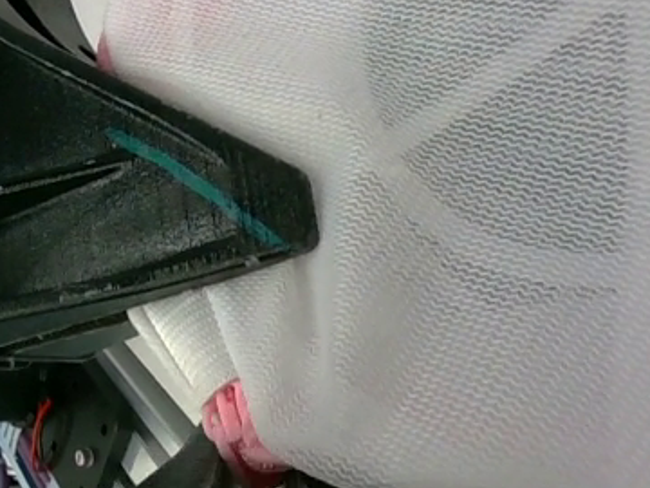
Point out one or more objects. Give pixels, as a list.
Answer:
- mesh (560, 239)

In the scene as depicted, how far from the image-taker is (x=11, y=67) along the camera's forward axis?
13.0cm

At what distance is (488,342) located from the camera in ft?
0.31

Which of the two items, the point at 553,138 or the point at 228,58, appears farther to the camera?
the point at 228,58

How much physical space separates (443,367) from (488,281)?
0.01 m

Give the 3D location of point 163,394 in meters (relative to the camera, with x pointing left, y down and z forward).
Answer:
(0.078, 0.073, 0.332)

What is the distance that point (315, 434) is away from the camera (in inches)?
3.98

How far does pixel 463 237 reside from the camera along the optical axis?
9.8 cm

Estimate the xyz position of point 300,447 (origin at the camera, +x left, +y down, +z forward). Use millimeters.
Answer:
(4, 30, 102)

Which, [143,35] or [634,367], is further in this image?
[143,35]

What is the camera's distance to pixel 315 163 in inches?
4.23

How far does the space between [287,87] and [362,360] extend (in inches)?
1.68

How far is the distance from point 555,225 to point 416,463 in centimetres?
3.7

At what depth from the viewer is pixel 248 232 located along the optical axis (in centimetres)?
10.5

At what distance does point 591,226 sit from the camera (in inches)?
3.59

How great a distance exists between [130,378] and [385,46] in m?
0.28

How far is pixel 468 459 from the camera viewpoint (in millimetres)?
95

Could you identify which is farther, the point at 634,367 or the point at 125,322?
the point at 125,322
